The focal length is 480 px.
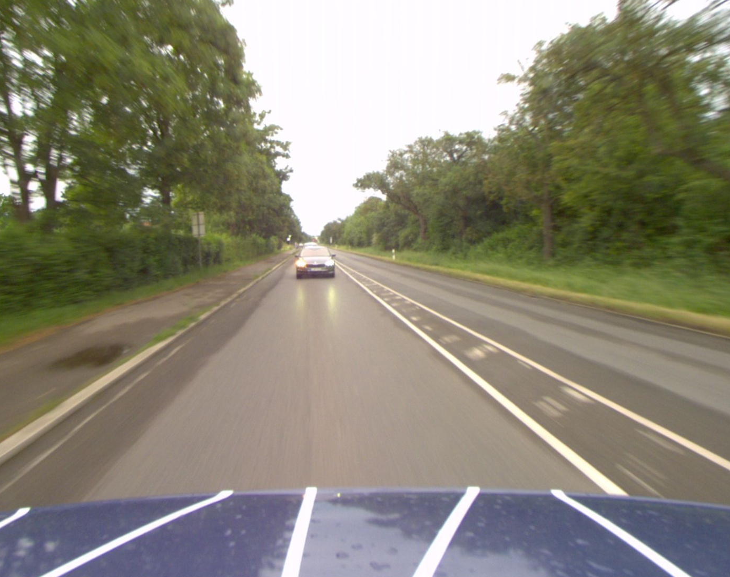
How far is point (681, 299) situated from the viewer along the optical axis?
42.4 ft

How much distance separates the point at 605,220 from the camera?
2031 centimetres

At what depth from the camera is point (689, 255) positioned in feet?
50.1

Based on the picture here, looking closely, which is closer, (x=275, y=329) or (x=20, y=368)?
(x=20, y=368)

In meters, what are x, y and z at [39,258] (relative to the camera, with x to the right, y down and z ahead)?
(-6.91, -0.61, 9.37)

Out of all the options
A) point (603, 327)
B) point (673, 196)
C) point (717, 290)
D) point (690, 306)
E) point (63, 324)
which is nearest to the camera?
point (63, 324)

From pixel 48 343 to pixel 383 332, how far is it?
5786 mm

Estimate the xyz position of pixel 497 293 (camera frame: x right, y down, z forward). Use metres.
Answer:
(4.20, 0.12, 16.35)

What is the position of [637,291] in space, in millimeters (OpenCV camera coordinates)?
(7831, 8, 15146)

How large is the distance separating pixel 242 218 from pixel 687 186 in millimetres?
35153

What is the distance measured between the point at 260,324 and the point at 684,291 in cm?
1115

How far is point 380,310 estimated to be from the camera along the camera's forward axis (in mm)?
11757

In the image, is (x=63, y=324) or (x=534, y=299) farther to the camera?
(x=534, y=299)

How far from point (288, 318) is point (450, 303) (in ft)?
15.8

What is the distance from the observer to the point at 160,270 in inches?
718

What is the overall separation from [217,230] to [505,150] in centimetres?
2083

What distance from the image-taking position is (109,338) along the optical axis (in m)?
8.18

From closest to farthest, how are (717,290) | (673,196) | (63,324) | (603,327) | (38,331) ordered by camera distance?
1. (38,331)
2. (63,324)
3. (603,327)
4. (717,290)
5. (673,196)

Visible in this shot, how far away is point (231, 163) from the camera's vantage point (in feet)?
64.4

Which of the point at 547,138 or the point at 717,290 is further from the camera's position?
the point at 547,138

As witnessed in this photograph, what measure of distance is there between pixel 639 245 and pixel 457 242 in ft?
51.9

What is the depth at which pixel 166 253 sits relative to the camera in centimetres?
1847

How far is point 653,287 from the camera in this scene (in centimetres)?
1488
